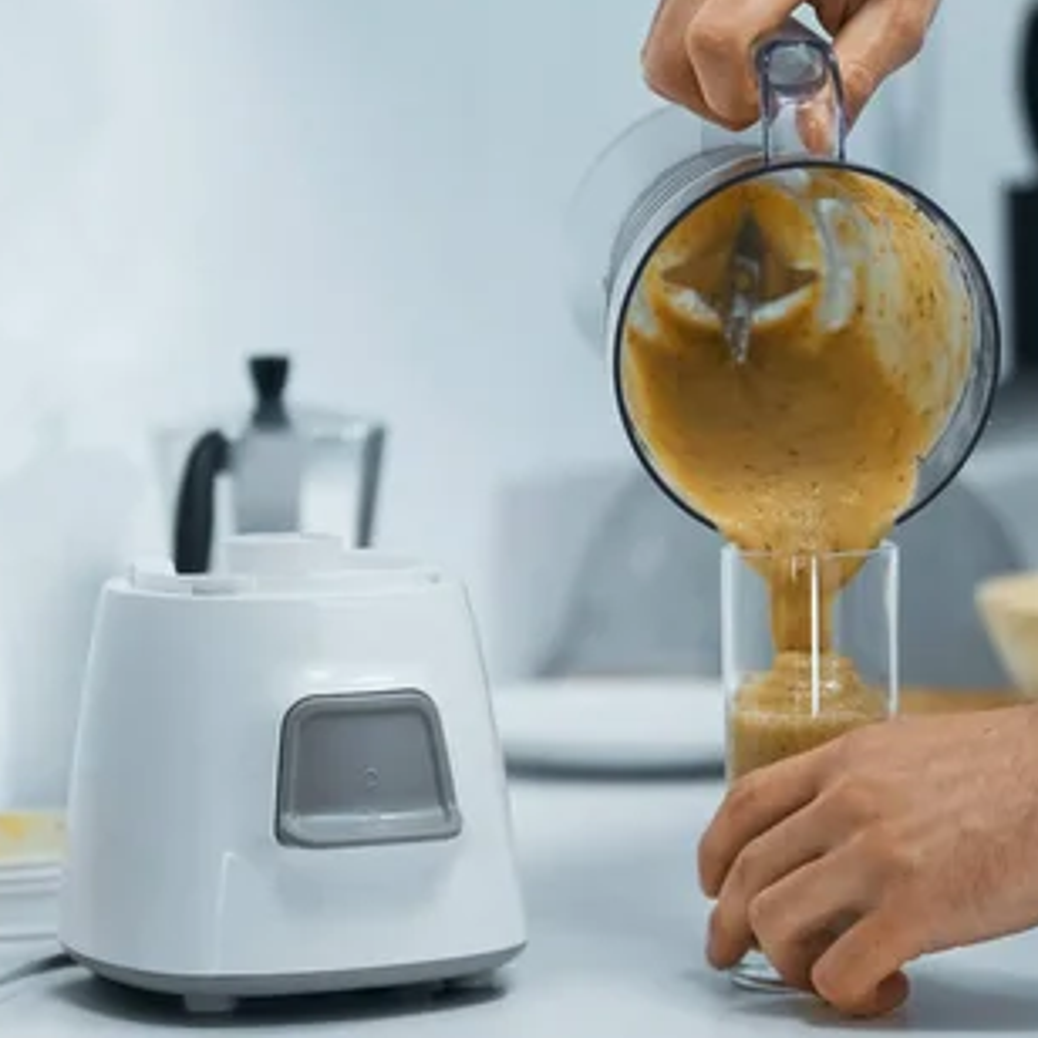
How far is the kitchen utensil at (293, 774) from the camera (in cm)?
155.6
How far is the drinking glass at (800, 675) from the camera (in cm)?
163.9
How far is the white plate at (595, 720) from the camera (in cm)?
213.5
